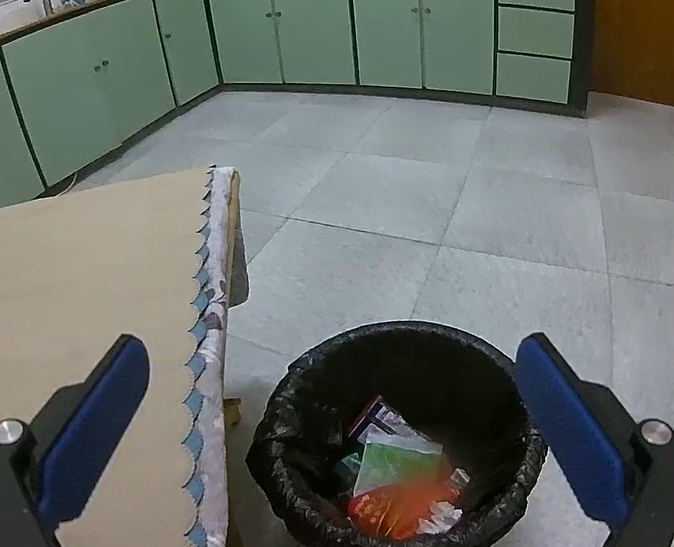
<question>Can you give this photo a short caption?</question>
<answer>Lined trash bin beside a covered table</answer>
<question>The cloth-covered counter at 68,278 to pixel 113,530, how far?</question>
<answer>I'd say 12.1 inches.</answer>
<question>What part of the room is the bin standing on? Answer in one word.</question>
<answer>Floor</answer>
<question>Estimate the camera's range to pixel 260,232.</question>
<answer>Depth: 53.5 inches.</answer>
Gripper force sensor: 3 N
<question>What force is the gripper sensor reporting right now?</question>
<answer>It reads 3 N.</answer>
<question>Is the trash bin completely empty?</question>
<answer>No, there is some rubbish in it.</answer>
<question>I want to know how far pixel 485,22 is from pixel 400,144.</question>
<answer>29.0 inches</answer>
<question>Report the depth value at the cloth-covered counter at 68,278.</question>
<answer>It's 17.4 inches away.</answer>
